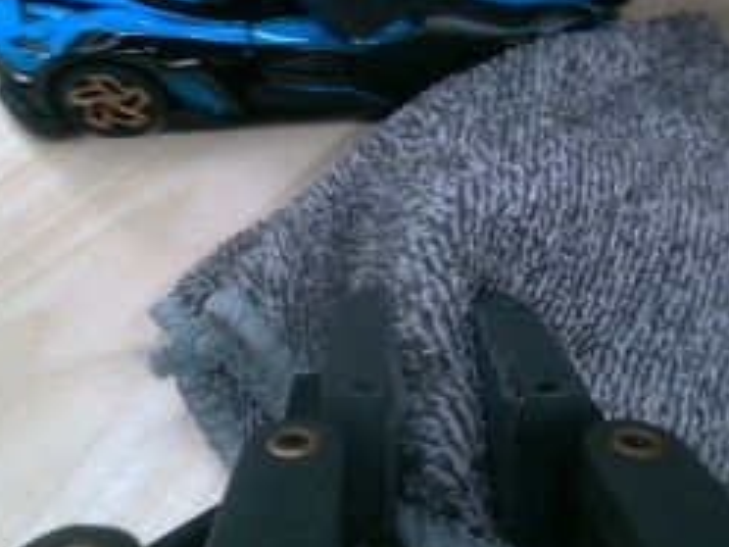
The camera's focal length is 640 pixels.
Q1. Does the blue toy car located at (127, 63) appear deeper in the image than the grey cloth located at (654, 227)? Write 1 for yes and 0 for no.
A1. 1

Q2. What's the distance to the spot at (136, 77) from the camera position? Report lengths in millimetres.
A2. 137 mm.

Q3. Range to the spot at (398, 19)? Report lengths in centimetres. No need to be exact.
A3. 13 cm.

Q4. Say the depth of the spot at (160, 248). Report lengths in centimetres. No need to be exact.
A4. 14 cm.

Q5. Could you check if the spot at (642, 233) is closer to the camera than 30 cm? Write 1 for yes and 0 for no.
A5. 1

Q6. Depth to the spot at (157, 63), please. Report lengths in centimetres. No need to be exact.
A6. 14 cm.

